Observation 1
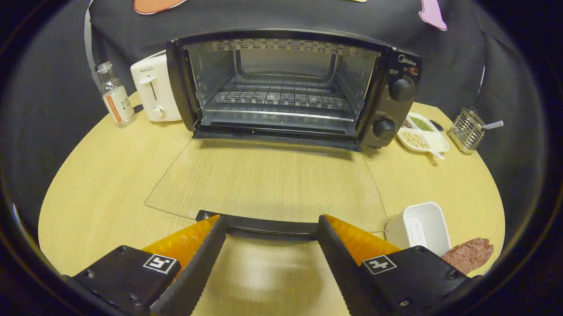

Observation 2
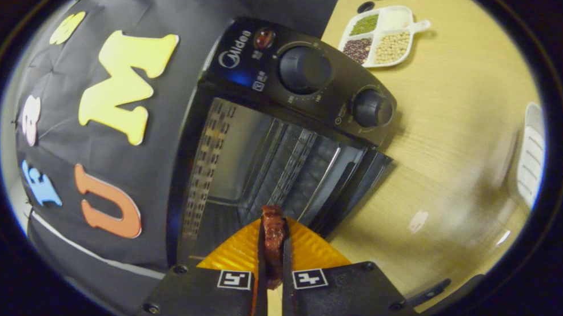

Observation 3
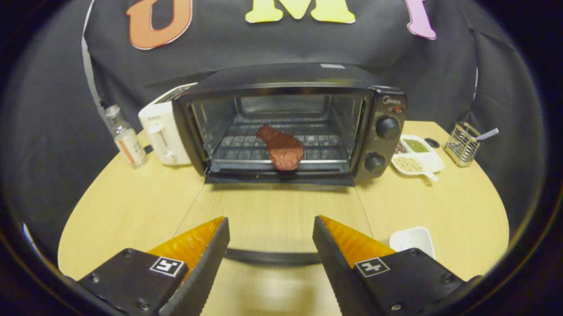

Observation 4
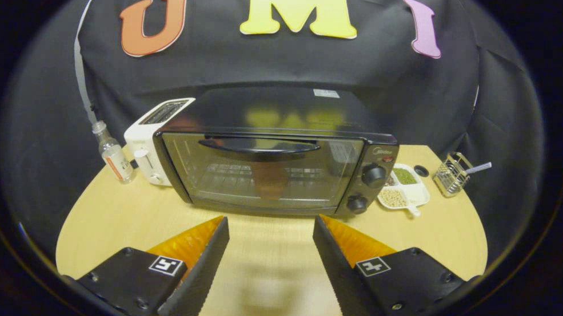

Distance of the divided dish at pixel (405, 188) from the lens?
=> Somewhere near 36.1 cm.
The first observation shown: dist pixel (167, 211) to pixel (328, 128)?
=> Estimated: 27.5 cm.
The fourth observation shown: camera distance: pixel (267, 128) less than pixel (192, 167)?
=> Yes
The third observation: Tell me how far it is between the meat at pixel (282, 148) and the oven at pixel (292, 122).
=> Somewhere around 15.5 cm.
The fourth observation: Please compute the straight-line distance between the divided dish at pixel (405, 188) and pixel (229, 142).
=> It comes to 40.3 cm.
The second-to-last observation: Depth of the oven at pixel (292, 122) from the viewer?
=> About 44.8 cm.
